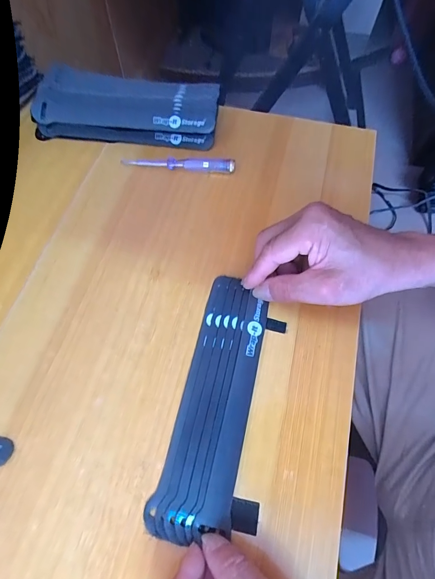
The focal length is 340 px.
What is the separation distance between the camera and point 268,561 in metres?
0.223

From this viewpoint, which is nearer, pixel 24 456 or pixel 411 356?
pixel 24 456

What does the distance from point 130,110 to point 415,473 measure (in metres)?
0.482

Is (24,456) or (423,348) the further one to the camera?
(423,348)

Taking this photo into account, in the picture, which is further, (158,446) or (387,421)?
(387,421)

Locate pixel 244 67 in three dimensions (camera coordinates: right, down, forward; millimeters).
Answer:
(91, -749, 1149)

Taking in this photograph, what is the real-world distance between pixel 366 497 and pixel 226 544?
8.26 inches

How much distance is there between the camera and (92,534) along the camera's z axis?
0.231m

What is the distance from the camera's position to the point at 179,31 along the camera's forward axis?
1.198 metres

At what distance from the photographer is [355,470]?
367 millimetres

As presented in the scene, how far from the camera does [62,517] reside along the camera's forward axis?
23.5 cm

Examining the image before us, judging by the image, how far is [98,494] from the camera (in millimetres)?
241

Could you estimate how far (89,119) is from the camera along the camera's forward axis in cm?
37.8

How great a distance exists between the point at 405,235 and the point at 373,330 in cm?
12.3

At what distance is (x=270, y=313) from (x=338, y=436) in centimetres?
10.9

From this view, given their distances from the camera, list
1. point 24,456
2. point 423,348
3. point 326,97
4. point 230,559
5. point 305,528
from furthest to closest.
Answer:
point 326,97 > point 423,348 > point 24,456 > point 305,528 > point 230,559

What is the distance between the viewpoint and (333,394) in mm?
269

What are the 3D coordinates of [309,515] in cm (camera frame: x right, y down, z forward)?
(6.3, 15.5, 23.4)

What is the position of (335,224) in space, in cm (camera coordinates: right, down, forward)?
(8.5, -4.7, 24.7)

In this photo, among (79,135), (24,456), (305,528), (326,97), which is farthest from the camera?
(326,97)

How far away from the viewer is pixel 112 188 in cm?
35.9

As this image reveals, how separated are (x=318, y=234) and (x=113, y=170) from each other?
0.781 feet
